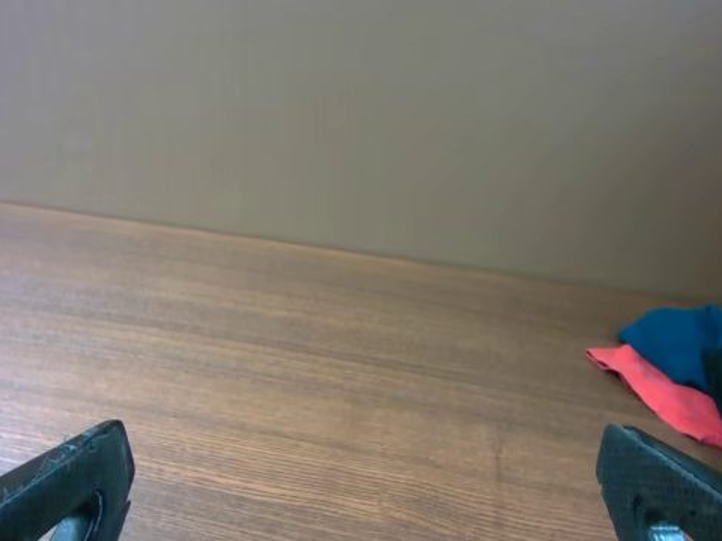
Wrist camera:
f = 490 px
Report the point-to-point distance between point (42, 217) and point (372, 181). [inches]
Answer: 16.9 inches
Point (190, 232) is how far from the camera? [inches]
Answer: 24.9 inches
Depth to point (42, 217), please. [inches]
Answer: 25.1 inches
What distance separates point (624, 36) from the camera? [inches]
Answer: 18.1 inches
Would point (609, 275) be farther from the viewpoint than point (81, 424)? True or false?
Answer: true
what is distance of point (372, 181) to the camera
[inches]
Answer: 22.4 inches
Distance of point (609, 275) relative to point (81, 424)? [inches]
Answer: 21.8 inches
